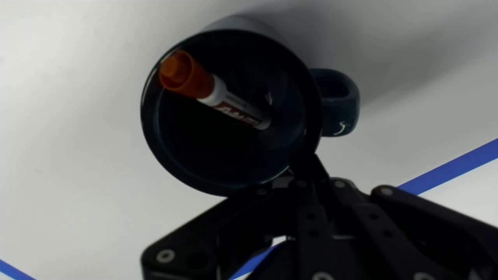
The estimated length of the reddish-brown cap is 2.7 centimetres.
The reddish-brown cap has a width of 1.7 centimetres.
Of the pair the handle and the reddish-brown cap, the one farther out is the handle.
